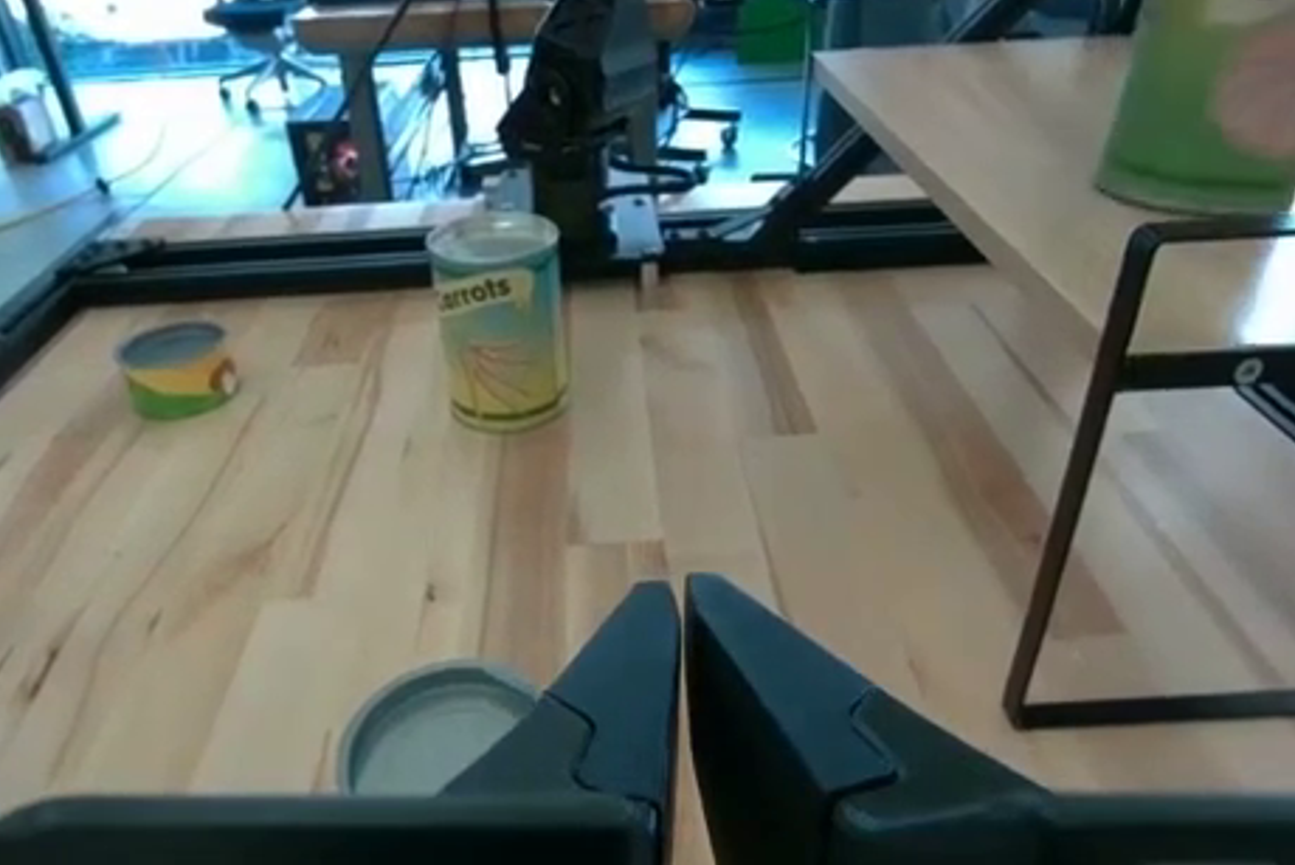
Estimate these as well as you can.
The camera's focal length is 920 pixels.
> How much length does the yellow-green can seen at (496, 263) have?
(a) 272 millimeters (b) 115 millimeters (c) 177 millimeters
b
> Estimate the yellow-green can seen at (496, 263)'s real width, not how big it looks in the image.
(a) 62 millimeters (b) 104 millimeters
a
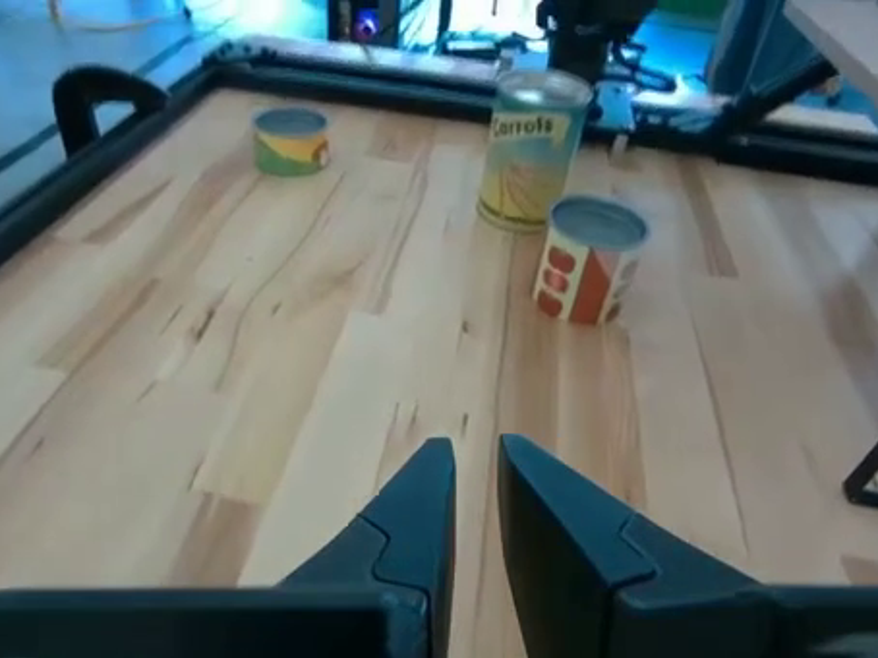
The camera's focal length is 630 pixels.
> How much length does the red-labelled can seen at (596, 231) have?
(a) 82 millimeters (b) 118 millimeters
a
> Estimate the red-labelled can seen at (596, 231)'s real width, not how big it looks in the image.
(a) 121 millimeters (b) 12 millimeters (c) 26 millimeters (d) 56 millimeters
d
